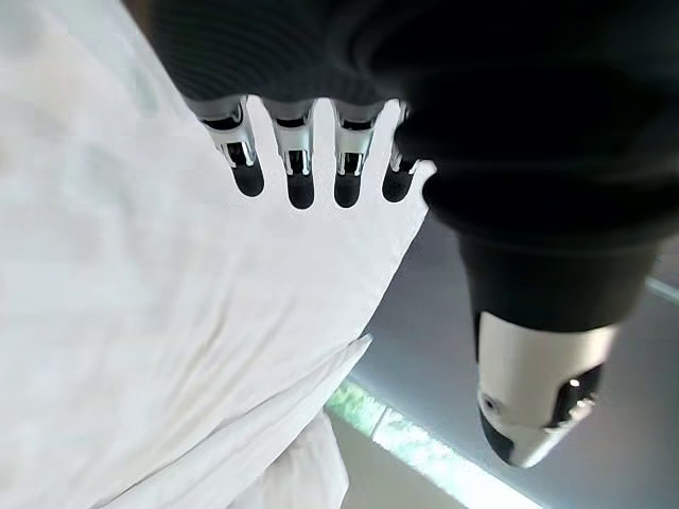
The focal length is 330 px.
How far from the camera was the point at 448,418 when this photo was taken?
1652 millimetres

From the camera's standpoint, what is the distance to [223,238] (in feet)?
0.98

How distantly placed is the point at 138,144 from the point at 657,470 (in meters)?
2.11

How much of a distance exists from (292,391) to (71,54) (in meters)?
0.69

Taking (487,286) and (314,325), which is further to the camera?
(314,325)

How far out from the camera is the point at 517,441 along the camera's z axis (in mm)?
92

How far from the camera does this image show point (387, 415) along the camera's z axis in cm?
179.6

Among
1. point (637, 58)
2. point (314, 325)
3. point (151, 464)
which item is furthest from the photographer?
point (314, 325)

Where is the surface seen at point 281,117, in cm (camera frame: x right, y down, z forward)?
(-2.4, -5.7, 12.0)

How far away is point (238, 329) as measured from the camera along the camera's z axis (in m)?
0.41

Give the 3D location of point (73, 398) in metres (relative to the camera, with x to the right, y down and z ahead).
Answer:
(-0.199, 0.091, 0.242)

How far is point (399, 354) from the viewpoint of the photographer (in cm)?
172.2

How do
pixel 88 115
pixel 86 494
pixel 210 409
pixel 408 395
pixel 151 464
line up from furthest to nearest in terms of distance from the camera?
pixel 408 395 > pixel 210 409 > pixel 151 464 > pixel 86 494 > pixel 88 115

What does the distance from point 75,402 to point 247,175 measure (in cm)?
22.9

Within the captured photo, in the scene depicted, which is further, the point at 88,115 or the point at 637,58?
the point at 88,115

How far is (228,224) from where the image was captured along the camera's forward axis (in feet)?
0.97

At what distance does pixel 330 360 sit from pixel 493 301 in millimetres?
918

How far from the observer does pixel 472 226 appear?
0.200ft

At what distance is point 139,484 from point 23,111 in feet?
1.39

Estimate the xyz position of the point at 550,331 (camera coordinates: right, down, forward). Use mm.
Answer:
(40, 11, 66)

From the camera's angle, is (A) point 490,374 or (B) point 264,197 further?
(B) point 264,197

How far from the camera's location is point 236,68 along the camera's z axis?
0.07m

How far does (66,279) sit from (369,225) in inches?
21.39
